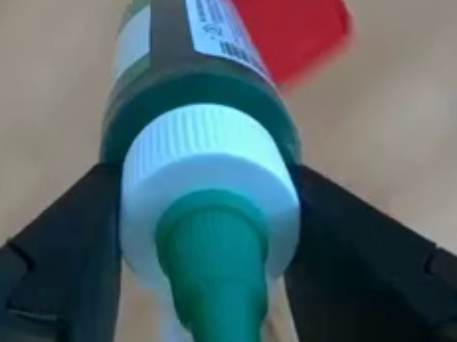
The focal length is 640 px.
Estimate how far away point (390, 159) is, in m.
0.335
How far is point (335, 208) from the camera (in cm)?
8.6
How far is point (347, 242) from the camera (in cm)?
7.6
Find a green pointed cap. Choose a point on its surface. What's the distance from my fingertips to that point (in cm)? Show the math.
Where the fingertips would meet: at (197, 193), depth ≈ 11.0 cm
Green pointed cap: at (214, 230), depth ≈ 8.1 cm
Forward = object depth − fingertip depth = 8.1 − 11.0 = -2.9 cm
Right of the fingertips ≈ -0.1 cm
Down from the fingertips ≈ 0.0 cm
Distance = √(forward² + right² + down²) = √((-2.9)² + (-0.1)² + 0.0²) = 2.9 cm
